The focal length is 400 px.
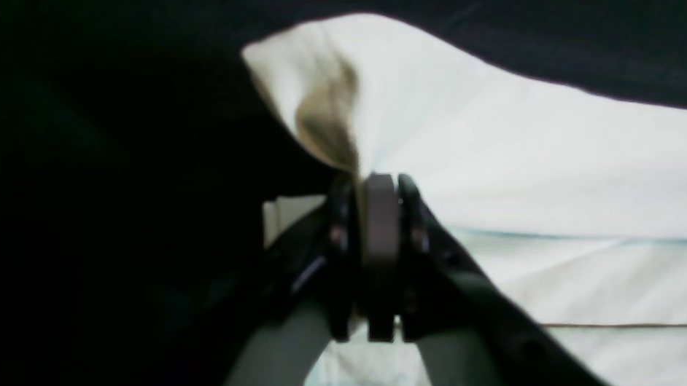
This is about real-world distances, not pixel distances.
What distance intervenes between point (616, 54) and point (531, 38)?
1.76 inches

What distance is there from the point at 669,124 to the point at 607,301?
0.093 metres

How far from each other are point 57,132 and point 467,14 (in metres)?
0.180

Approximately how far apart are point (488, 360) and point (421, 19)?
15.8 centimetres

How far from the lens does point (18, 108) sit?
16.7cm

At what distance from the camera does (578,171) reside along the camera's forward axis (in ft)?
0.584

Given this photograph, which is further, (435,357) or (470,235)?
(470,235)

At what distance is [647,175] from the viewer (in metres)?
0.185

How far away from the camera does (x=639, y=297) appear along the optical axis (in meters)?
0.186

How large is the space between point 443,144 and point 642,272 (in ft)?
0.410

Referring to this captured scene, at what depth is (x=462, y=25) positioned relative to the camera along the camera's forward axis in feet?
0.594

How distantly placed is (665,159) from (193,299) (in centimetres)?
23.3

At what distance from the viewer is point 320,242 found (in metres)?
0.089

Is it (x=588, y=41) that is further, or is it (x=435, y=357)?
(x=588, y=41)

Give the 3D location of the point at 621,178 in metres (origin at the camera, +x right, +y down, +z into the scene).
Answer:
(0.135, -0.007, 0.183)

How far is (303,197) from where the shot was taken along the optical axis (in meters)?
0.175

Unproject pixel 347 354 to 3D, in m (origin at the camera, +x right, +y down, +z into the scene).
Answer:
(0.002, 0.072, 0.173)

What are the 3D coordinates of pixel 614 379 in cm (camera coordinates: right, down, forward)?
(13.7, 9.4, 18.5)

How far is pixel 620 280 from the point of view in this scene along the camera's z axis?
18.5 centimetres

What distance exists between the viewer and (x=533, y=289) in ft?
0.594
